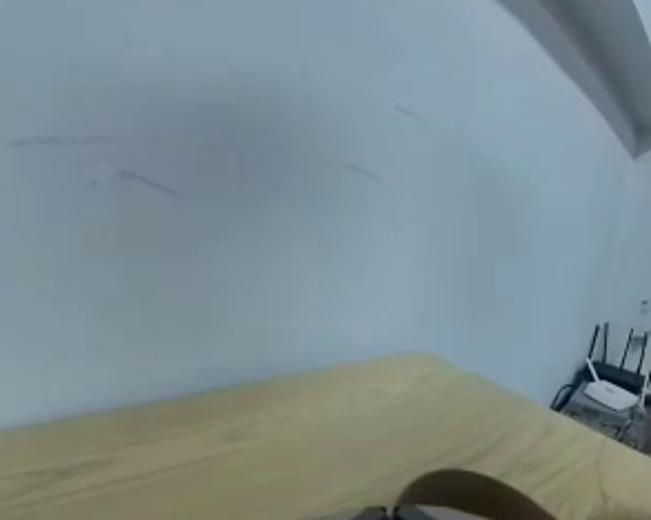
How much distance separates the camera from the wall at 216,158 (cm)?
30.6 centimeters

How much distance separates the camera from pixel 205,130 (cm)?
29.7 centimeters

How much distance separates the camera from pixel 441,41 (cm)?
42.0 centimeters

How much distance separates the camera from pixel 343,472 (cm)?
20.8 centimeters

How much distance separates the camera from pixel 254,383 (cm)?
33.4 centimeters

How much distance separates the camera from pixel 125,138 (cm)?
26.3 centimeters

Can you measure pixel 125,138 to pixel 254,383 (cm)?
25.5 centimeters

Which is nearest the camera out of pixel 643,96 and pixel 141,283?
pixel 141,283

